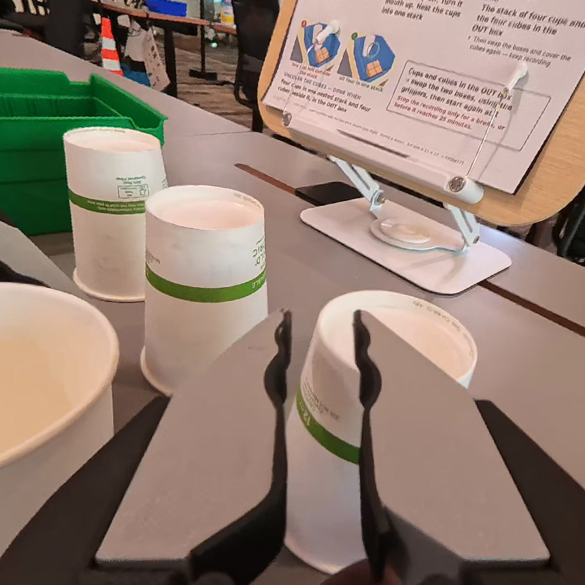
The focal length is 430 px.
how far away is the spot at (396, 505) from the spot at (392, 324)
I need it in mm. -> About 93 millimeters, straight-line.
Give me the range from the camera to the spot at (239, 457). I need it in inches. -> The spot at (239, 457) sits about 3.0 inches away.
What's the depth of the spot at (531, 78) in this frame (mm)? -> 328 millimeters.
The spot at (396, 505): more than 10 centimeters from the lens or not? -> No
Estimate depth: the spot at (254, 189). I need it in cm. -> About 61.2 centimeters.
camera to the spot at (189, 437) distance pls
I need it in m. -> The depth is 0.082 meters.
